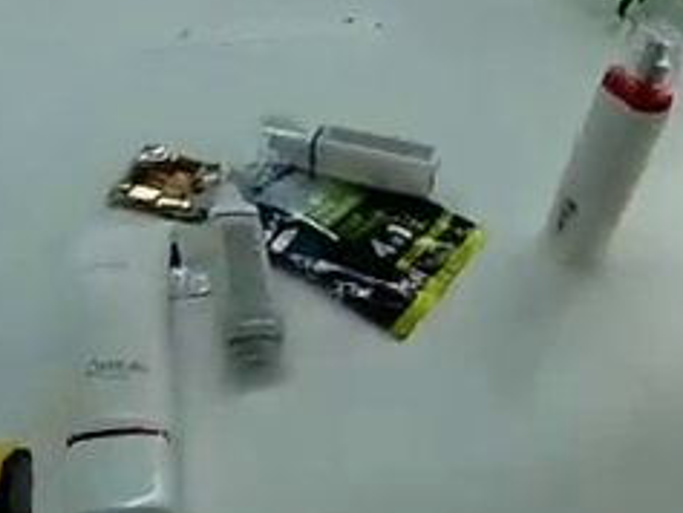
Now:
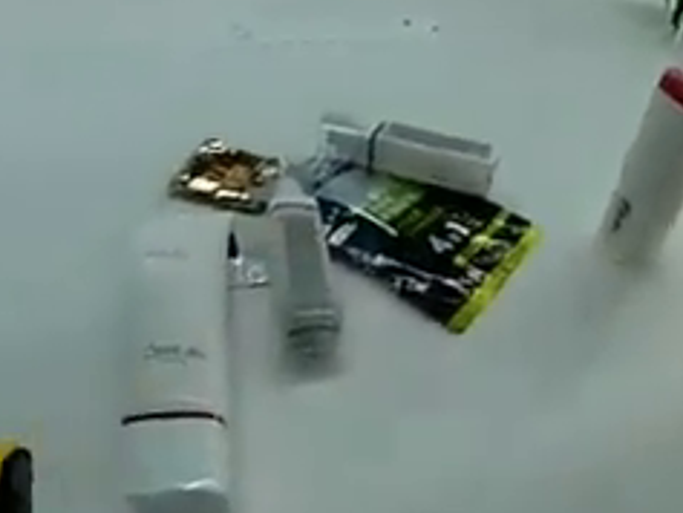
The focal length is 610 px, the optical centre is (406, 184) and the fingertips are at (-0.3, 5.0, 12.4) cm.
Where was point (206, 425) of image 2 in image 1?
[148, 441]
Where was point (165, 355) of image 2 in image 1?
[108, 371]
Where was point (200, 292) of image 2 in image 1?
[142, 304]
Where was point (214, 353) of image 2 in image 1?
[157, 366]
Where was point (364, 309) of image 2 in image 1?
[306, 317]
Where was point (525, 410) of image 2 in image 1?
[475, 412]
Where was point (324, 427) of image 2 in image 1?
[272, 436]
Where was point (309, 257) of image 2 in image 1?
[250, 266]
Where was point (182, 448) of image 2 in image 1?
[125, 465]
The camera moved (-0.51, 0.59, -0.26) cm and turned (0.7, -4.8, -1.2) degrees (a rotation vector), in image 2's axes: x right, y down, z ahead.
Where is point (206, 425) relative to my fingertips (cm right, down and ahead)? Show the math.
Same point in image 1: (148, 441)
Lens distortion: too large to triangulate
Depth: about 20.9 cm
Right of the camera: about -7.6 cm
Down from the camera: about 9.1 cm
Offset = (right, down, depth) - fingertips = (-7.6, 9.1, 20.9) - (-0.3, 5.0, 12.4) = (-7.3, 4.1, 8.5) cm
Would the fingertips close on that exact spot? no
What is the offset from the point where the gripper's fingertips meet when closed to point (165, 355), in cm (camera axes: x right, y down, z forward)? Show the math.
Same point in image 1: (108, 371)
Lens distortion: too large to triangulate
Depth: about 23.1 cm
Right of the camera: about -9.9 cm
Down from the camera: about 7.1 cm
Offset = (right, down, depth) - fingertips = (-9.9, 7.1, 23.1) - (-0.3, 5.0, 12.4) = (-9.6, 2.1, 10.7) cm
Would the fingertips close on that exact spot? no
